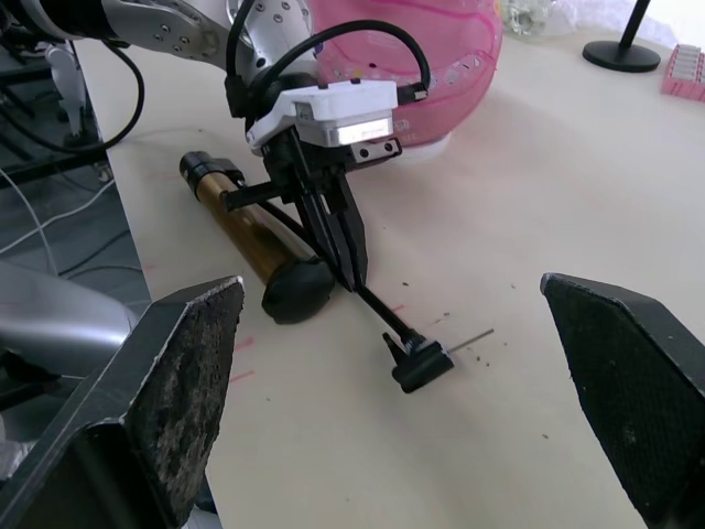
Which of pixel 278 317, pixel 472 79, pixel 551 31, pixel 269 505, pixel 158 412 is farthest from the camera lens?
pixel 551 31

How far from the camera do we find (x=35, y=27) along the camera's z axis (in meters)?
0.294

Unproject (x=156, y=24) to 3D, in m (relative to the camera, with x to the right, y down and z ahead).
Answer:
(-0.128, -0.158, 0.282)

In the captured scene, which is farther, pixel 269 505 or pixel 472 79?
pixel 472 79

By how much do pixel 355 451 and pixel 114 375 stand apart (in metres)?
0.179

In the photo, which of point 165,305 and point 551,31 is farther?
point 551,31

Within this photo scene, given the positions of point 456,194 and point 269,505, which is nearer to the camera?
point 269,505

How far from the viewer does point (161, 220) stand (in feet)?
1.143

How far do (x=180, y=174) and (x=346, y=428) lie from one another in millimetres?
282

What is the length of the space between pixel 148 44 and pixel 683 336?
34.0 centimetres

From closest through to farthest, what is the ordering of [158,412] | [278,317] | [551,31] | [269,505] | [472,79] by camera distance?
[158,412], [269,505], [278,317], [472,79], [551,31]

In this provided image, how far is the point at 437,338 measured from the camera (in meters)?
0.265

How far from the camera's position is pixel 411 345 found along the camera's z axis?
246 millimetres

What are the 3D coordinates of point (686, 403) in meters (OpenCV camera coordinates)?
(0.048, 0.020, 0.061)

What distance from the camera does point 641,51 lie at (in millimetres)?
590

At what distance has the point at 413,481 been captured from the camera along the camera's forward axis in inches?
8.16

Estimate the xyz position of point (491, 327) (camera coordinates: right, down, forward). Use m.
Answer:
(0.087, 0.040, 0.269)

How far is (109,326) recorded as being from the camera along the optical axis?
0.451 m

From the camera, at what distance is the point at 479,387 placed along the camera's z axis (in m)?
0.242

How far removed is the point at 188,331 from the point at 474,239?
0.280 meters

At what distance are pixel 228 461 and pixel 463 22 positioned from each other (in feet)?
1.099

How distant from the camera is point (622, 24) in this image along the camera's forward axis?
663 millimetres

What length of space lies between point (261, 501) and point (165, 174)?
0.300 metres
